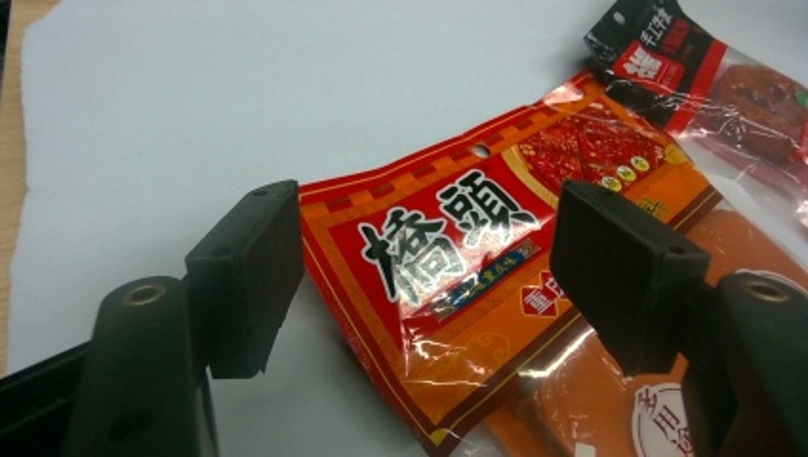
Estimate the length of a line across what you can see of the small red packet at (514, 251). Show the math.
True size ≈ 8.9 cm
Edges: (430, 147), (580, 332)
Size in the image = √((580 − 430)² + (332 − 147)²) = 238 px
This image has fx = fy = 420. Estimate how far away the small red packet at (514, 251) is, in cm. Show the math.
Distance from the camera = focal length × true size / size in the image = 420 × 8.9 / 238 = 15.7 cm
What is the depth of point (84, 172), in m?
0.14
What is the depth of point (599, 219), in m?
0.09
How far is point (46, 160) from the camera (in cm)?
13.5
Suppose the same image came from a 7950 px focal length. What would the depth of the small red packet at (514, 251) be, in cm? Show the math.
Distance from the camera = focal length × true size / size in the image = 7950 × 8.9 / 238 = 297.3 cm
